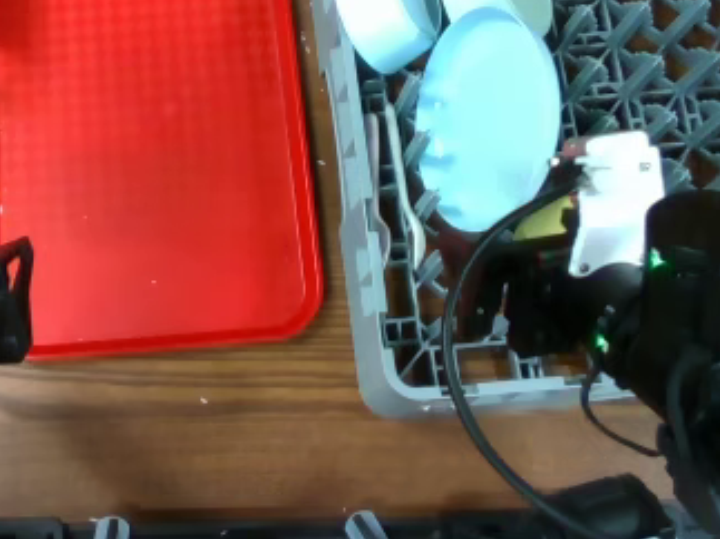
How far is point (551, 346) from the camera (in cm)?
60.6
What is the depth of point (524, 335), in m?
0.595
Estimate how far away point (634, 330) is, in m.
0.544
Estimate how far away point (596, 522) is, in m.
0.687
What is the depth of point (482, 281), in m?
0.595
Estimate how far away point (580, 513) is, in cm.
69.5
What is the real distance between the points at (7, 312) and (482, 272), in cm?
27.7
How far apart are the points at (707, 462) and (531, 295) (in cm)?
14.5
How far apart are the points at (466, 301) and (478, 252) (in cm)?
3.5
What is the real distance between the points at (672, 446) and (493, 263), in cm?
14.3
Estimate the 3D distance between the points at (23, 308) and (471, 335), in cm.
27.5
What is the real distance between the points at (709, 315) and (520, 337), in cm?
13.7
